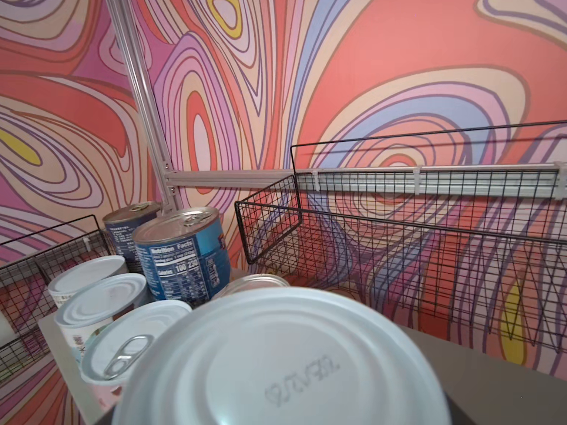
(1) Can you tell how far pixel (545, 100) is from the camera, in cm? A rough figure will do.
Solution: 28 cm
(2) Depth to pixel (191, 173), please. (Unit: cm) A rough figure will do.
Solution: 63 cm
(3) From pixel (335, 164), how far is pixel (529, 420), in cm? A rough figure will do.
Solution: 35 cm
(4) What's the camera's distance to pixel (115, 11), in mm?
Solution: 572 mm
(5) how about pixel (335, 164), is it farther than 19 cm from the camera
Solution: yes
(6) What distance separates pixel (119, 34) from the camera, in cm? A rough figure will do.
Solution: 59 cm
